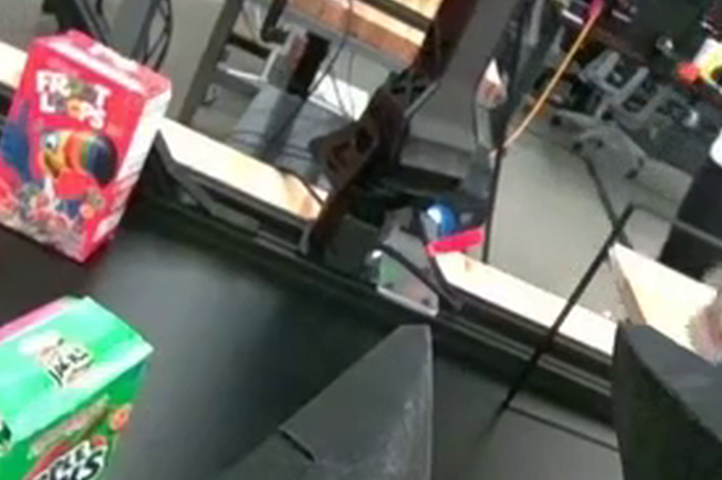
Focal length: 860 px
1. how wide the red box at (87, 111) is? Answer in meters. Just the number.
0.080
